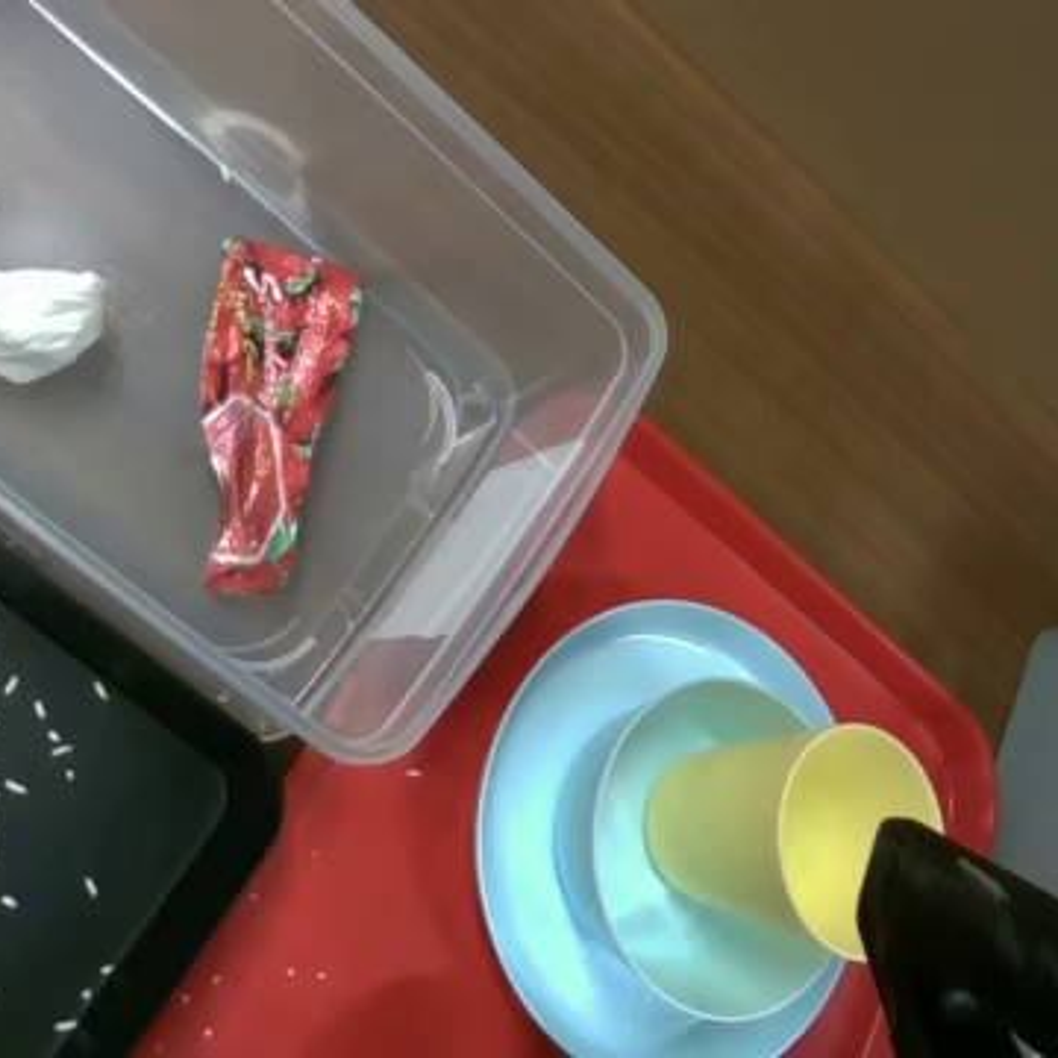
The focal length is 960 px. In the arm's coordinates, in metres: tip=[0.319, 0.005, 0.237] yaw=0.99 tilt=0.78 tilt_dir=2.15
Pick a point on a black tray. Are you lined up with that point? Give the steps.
Black tray: pixel (160, 821)
Spot straight below the gripper: (126, 794)
Error right in the image ≈ 0.012 m
Error up in the image ≈ -0.009 m
Image right, in the arm's axes = (cos(yaw), sin(yaw)) = (cos(0.99), sin(0.99)) = (0.549, 0.836)
Image up, in the arm's axes = (-sin(yaw), cos(yaw)) = (-0.836, 0.549)
Move = error right × image right + error up × image up = 0.012 × (0.549, 0.836) + (-0.009) × (-0.836, 0.549) = (0.014, 0.005) m
Target = tip + move = (0.319, 0.005) + (0.014, 0.005) = (0.333, 0.010) m
Distance to move = √(0.014² + 0.005²) = 0.015 m
Lined up (within 0.02 m)? 0.015 < 0.02, so yes
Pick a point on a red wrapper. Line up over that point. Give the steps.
Red wrapper: pixel (283, 318)
Spot straight below the gripper: (126, 794)
Error right in the image ≈ 0.043 m
Error up in the image ≈ 0.174 m
Image right, in the arm's axes = (cos(yaw), sin(yaw)) = (cos(0.99), sin(0.99)) = (0.549, 0.836)
Image up, in the arm's axes = (-sin(yaw), cos(yaw)) = (-0.836, 0.549)
Move = error right × image right + error up × image up = 0.043 × (0.549, 0.836) + 0.174 × (-0.836, 0.549) = (-0.122, 0.131) m
Target = tip + move = (0.319, 0.005) + (-0.122, 0.131) = (0.197, 0.136) m
Distance to move = √((-0.122)² + 0.131²) = 0.179 m
Lined up already (within 0.02 m)? 0.179 ≥ 0.02, so no
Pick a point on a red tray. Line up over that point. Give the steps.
Red tray: pixel (351, 959)
Spot straight below the gripper: (126, 794)
Error right in the image ≈ 0.081 m
Error up in the image ≈ -0.056 m
Image right, in the arm's axes = (cos(yaw), sin(yaw)) = (cos(0.99), sin(0.99)) = (0.549, 0.836)
Image up, in the arm's axes = (-sin(yaw), cos(yaw)) = (-0.836, 0.549)
Move = error right × image right + error up × image up = 0.081 × (0.549, 0.836) + (-0.056) × (-0.836, 0.549) = (0.091, 0.037) m
Target = tip + move = (0.319, 0.005) + (0.091, 0.037) = (0.410, 0.042) m
Distance to move = √(0.091² + 0.037²) = 0.098 m
Lined up already (within 0.02 m)? 0.098 ≥ 0.02, so no
